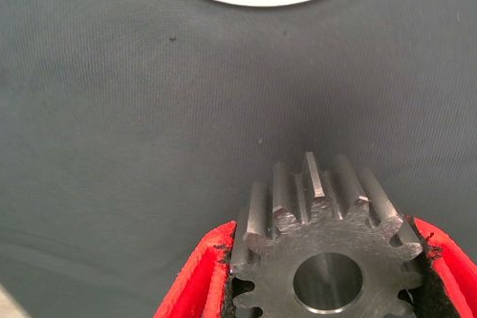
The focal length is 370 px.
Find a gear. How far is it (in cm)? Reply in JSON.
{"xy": [325, 248], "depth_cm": 7.5}
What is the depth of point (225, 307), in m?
0.070
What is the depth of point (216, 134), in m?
0.158
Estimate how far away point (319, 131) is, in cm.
15.5
